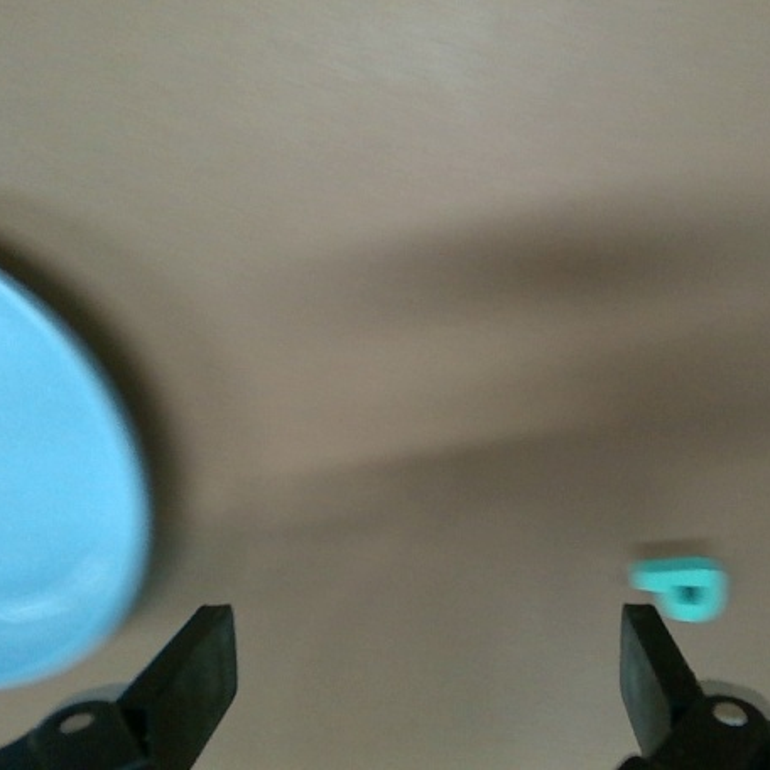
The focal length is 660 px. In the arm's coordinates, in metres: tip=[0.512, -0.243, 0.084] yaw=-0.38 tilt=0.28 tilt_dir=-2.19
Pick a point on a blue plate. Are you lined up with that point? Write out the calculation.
Blue plate: pixel (36, 487)
Where the gripper would land: (459, 450)
Gap right in the image ≈ -0.166 m
Gap up in the image ≈ -0.013 m
Image right, in the arm's axes = (cos(yaw), sin(yaw)) = (cos(-0.38), sin(-0.38)) = (0.929, -0.371)
Image up, in the arm's axes = (-sin(yaw), cos(yaw)) = (0.371, 0.929)
Move = gap right × image right + gap up × image up = -0.166 × (0.929, -0.371) + (-0.013) × (0.371, 0.929) = (-0.159, 0.050) m
Goal = tip + move = (0.512, -0.243) + (-0.159, 0.050) = (0.353, -0.193) m
Distance to move = √((-0.159)² + 0.050²) = 0.167 m
Lined up (within 0.02 m)? 0.167 ≥ 0.02, so no
